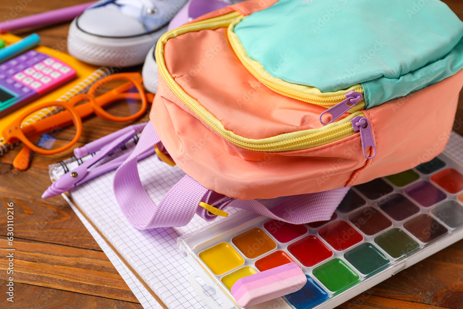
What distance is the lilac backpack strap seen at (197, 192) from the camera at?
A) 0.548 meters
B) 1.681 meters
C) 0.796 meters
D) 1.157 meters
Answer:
A
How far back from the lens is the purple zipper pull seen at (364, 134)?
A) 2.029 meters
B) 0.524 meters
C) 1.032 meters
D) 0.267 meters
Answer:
B
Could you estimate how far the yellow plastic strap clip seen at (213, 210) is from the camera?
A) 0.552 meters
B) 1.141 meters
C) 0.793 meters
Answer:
A
